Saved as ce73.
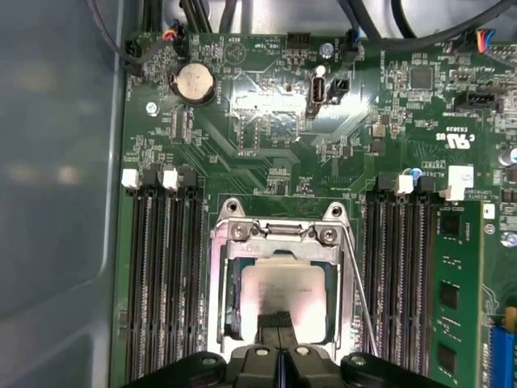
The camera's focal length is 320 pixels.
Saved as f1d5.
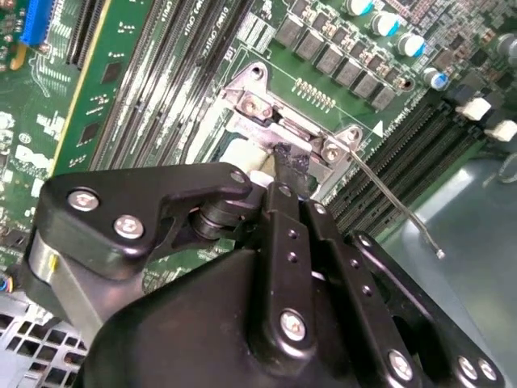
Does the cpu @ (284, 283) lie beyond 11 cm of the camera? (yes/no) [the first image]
yes
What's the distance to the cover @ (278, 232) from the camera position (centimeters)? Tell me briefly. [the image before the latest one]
That's 16.6 cm.
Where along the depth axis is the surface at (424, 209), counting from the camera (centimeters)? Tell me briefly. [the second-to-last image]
Roughly 16.4 cm.
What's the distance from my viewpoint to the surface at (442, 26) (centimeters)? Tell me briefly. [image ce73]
Roughly 18.7 cm.
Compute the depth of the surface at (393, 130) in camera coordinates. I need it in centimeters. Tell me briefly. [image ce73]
I'd estimate 17.1 cm.
